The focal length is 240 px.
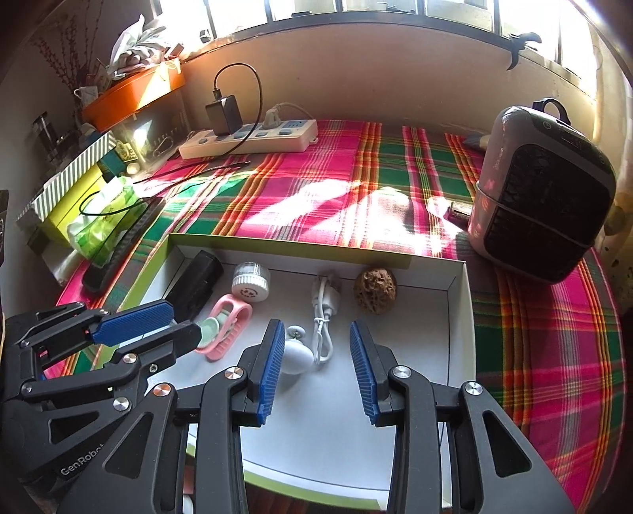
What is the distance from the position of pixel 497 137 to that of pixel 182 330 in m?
0.23

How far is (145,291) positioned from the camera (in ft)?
0.55

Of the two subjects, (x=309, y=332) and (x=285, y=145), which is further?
(x=285, y=145)

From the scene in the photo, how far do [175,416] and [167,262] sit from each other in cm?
17.1

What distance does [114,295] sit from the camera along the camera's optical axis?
0.668ft

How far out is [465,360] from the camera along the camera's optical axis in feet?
0.36

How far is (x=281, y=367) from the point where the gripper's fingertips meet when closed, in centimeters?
3.2

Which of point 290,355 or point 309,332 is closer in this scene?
point 290,355

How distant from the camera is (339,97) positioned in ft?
1.22

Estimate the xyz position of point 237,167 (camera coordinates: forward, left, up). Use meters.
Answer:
(0.313, 0.108, 0.138)

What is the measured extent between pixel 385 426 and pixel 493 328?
131 millimetres

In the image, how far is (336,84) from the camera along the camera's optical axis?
0.35 meters

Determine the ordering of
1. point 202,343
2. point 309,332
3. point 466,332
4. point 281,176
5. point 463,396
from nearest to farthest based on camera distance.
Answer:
point 463,396, point 466,332, point 202,343, point 309,332, point 281,176

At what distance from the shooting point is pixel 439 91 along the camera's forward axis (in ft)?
0.98

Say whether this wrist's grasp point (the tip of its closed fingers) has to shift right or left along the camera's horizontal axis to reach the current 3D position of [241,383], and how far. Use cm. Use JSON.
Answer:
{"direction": "left", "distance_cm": 2.5}

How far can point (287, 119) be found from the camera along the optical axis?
369mm

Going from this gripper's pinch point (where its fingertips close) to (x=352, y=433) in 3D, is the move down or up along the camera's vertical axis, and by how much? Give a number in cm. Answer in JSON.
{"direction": "down", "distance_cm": 6.1}

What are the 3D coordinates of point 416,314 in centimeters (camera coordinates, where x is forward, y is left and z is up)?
(15.5, -7.0, -3.4)

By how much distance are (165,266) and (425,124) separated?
1.496 feet

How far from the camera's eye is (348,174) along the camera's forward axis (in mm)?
271

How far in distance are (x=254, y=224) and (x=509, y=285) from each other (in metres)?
0.24

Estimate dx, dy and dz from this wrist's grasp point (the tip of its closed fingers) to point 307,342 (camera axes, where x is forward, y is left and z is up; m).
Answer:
(0.025, 0.005, -0.014)

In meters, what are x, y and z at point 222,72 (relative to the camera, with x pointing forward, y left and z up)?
(0.372, 0.196, 0.413)

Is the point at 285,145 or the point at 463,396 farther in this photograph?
the point at 285,145

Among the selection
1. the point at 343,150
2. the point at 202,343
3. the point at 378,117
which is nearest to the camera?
the point at 202,343

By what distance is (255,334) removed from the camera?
16.2 centimetres

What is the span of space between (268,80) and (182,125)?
242 millimetres
